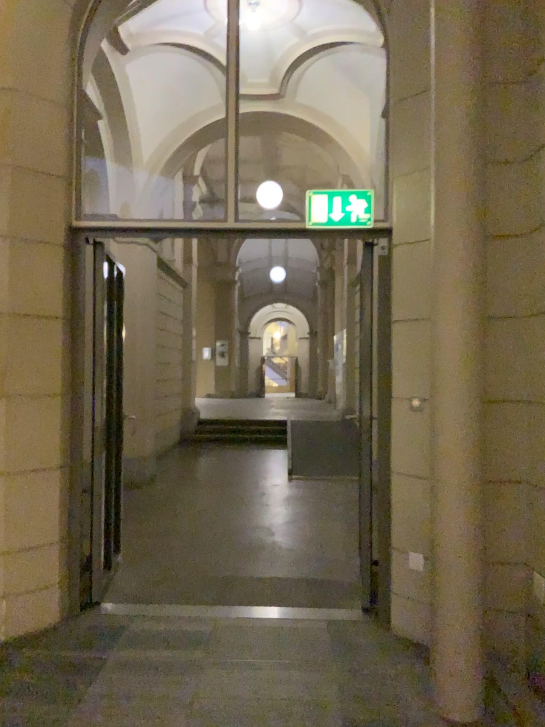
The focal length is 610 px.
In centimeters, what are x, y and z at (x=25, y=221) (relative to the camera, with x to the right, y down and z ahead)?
(-126, -69, 312)

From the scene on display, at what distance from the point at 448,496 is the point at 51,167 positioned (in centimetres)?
255

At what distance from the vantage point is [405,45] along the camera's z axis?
327 centimetres

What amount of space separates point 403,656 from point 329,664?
37cm

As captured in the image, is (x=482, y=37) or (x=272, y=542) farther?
(x=272, y=542)

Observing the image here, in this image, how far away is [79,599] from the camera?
3.35 m

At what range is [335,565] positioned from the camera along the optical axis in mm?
4090

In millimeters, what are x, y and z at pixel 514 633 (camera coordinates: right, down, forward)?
(1181, 1352, 2953)

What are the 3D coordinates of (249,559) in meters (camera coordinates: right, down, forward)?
(-0.15, 1.40, 4.16)

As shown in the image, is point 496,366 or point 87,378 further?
point 87,378

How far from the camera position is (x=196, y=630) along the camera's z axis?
3.06 metres

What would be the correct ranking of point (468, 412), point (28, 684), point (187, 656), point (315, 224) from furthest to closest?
1. point (315, 224)
2. point (187, 656)
3. point (28, 684)
4. point (468, 412)

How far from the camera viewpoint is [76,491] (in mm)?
3385

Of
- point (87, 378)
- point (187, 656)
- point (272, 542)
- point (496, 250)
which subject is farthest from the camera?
point (272, 542)

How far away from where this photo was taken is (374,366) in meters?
3.45

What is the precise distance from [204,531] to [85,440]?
169 cm

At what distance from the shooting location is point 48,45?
3.20m

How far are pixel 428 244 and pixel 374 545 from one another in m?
1.74

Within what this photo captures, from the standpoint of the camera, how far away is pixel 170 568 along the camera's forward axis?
13.0 feet

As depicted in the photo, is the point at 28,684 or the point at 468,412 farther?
the point at 28,684

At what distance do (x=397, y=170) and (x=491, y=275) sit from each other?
82 cm

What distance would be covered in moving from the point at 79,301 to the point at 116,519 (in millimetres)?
1486

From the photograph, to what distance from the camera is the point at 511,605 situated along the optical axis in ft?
9.64
